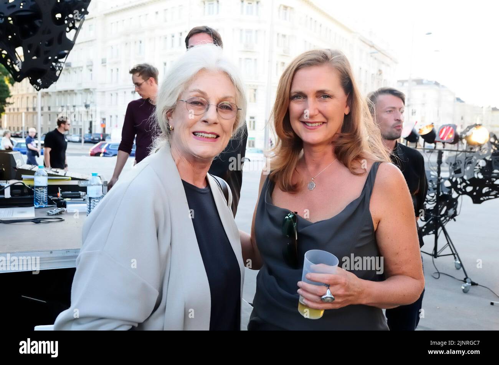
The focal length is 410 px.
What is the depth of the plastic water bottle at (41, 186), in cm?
309.4
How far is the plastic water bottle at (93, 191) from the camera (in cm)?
271.1
